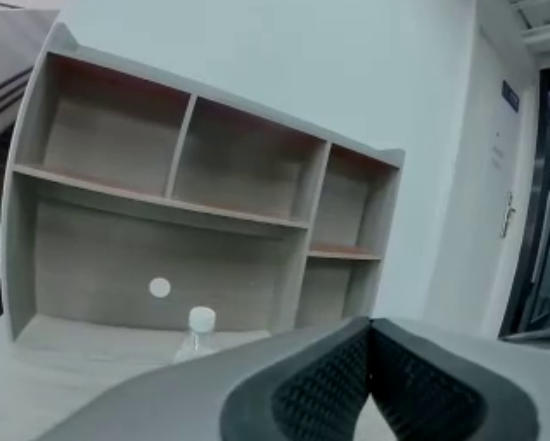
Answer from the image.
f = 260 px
Estimate how far from the lens point (452, 172) is. Reply in plain English.
=> Close to 919 millimeters.
Estimate depth: point (153, 61). Reply in plain English.
=> 562 millimeters from the camera.
For the log: distance between point (452, 172) and point (135, 230)? Reply in plain English.
=> Close to 1132 millimeters.
Is it the case that point (485, 125) lies farther from the camera than point (265, 75)? (yes/no)
=> yes
What's the distance to point (300, 185) from the camera position? Reply in plain English.
=> 696 millimeters or so.
Are the camera and point (135, 230) separated by more than 1000 millimeters? (yes/no)
=> no
